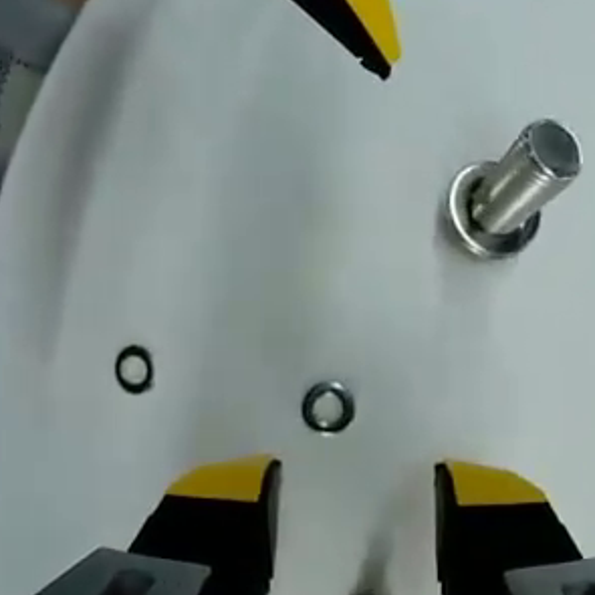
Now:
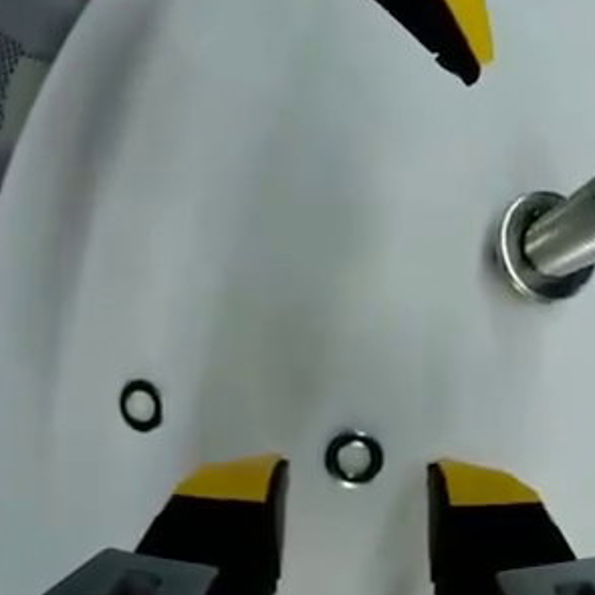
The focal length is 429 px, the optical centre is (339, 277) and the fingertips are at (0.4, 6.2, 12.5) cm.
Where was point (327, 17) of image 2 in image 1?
[290, 22]
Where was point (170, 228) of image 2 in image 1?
[157, 213]
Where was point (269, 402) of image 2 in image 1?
[251, 367]
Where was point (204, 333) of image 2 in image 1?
[190, 302]
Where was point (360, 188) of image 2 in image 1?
[321, 167]
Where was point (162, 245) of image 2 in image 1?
[150, 227]
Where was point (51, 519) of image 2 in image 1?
[52, 489]
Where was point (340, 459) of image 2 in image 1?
[315, 410]
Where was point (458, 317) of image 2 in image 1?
[416, 277]
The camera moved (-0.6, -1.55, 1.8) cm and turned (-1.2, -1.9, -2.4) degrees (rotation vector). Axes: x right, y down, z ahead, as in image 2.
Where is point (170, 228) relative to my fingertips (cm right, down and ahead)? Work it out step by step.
Same point in image 1: (157, 213)
Lens distortion: too large to triangulate
Depth ≈ 15.1 cm
Right of the camera ≈ -6.3 cm
Down from the camera ≈ -1.8 cm
Offset = (right, down, depth) - fingertips = (-6.3, -1.8, 15.1) - (0.4, 6.2, 12.5) = (-6.7, -8.0, 2.6) cm
Between the fingers? no
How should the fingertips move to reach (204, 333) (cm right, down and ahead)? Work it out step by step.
Same point in image 1: (190, 302)
Lens distortion: small
Corrected for the turn = (190, 302) rotated by (1.2, 1.9, 2.4) degrees = (205, 287)
Shift in y = 287 - 333 = -46 px
Pixels from centre = 287 - 277 = 10 px
Depth = (focal length · move down - pixels from centre · move ahead) / shift = (429 · (-1.55) - 10 · 1.8) / (-46) = (-664.95 - 18) / (-46) = -682.95 / (-46) = 14.8 cm
Right of the camera ≈ -4.9 cm
Down from the camera ≈ 2.0 cm
Offset = (right, down, depth) - fingertips = (-4.9, 2.0, 14.8) - (0.4, 6.2, 12.5) = (-5.3, -4.2, 2.3) cm
Between the fingers? no
